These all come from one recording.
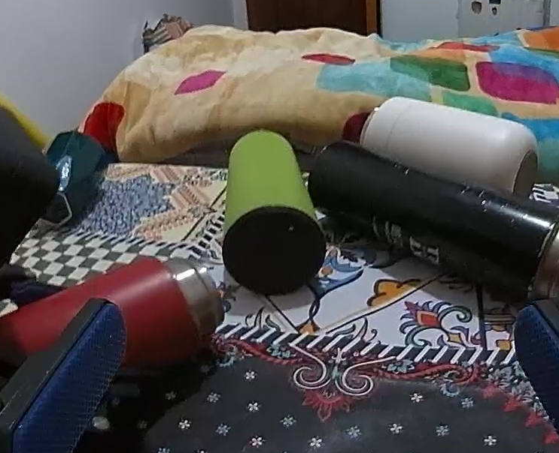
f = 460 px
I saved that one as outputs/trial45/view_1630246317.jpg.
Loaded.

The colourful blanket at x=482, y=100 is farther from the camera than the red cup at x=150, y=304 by 456 mm.
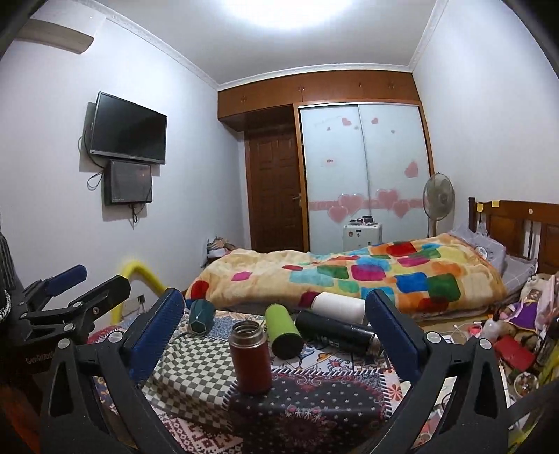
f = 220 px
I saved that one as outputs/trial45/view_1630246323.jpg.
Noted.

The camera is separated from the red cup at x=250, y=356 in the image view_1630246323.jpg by 268 mm.
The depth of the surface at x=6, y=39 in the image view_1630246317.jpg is 1259 mm.
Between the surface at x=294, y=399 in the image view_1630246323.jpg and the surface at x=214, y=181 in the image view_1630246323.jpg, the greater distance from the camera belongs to the surface at x=214, y=181 in the image view_1630246323.jpg.
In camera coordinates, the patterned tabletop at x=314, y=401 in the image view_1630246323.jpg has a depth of 252 mm.
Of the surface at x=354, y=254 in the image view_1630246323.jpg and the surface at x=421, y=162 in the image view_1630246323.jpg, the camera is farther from the surface at x=421, y=162 in the image view_1630246323.jpg.
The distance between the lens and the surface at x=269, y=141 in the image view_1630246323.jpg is 3006 mm.
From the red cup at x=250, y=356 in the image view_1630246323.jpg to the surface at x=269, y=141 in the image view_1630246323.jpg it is 3095 mm.
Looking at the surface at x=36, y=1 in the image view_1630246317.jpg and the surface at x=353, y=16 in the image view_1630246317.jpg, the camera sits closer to the surface at x=36, y=1 in the image view_1630246317.jpg.
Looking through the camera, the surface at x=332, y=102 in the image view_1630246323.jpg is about 2117 mm away.
